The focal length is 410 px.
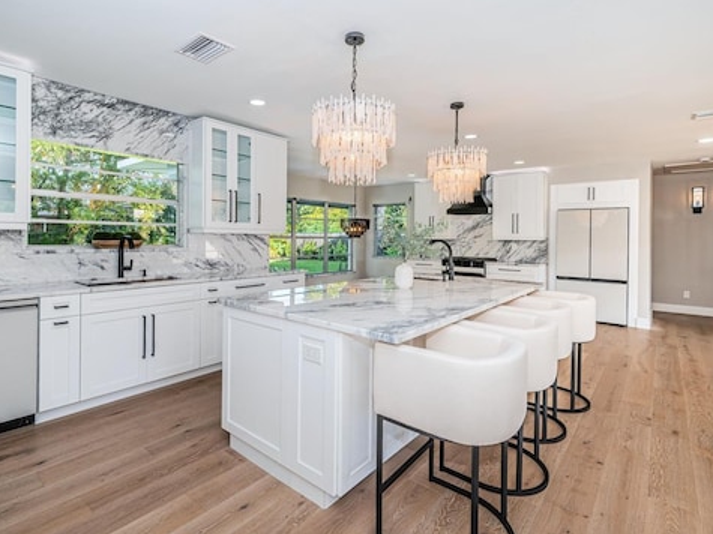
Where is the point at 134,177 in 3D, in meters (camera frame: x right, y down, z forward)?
(-2.08, -0.84, 3.73)

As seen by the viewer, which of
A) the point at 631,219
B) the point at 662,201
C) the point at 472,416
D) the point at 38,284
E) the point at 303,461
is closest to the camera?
the point at 472,416

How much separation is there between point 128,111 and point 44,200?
1.06 m

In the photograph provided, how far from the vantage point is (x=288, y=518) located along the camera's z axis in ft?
6.24

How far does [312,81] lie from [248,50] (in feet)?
2.06

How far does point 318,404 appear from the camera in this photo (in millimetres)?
1951

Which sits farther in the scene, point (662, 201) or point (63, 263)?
point (662, 201)

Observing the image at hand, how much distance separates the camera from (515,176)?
22.7ft

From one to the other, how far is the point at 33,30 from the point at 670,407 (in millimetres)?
5065

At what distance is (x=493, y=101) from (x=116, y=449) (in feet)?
12.5

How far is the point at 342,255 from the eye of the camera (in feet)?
29.3

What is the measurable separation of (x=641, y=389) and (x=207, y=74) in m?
4.38

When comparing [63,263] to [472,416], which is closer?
[472,416]

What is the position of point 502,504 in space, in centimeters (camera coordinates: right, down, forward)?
(63, 103, 186)

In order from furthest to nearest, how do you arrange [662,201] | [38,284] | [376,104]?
[662,201]
[38,284]
[376,104]

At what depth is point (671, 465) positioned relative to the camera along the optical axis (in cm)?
249

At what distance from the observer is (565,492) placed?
2.20 meters

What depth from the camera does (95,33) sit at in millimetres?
2367

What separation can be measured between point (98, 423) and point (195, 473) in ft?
3.39

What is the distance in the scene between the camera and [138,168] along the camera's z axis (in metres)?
3.75

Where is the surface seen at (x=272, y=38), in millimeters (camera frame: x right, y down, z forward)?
(-514, -1380, 2452)

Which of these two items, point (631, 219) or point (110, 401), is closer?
point (110, 401)

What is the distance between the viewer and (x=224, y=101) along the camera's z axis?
3.54 m
